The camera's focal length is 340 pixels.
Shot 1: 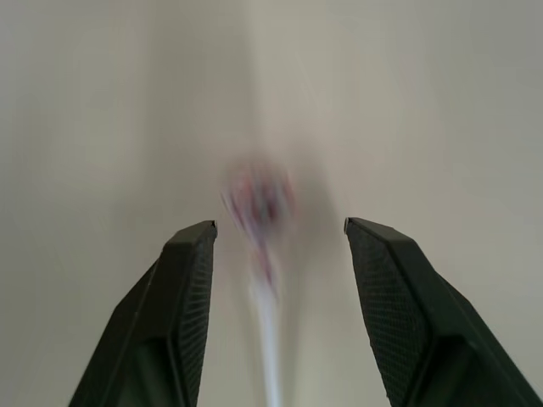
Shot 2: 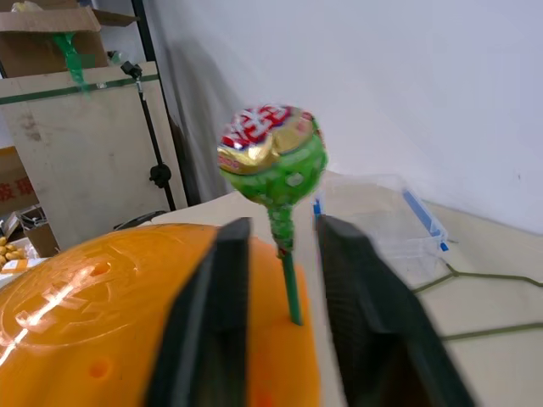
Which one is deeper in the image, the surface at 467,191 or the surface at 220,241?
The surface at 467,191

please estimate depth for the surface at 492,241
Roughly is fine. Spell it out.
Forty-five centimetres

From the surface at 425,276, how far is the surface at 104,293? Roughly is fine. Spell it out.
Thirty-seven centimetres

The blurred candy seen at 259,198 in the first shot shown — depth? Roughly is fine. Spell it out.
Thirteen centimetres

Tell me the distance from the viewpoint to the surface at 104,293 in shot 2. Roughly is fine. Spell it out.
Thirteen centimetres

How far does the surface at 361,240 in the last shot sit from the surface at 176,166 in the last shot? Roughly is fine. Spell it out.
Ninety-eight centimetres

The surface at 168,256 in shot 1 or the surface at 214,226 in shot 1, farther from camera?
The surface at 214,226 in shot 1

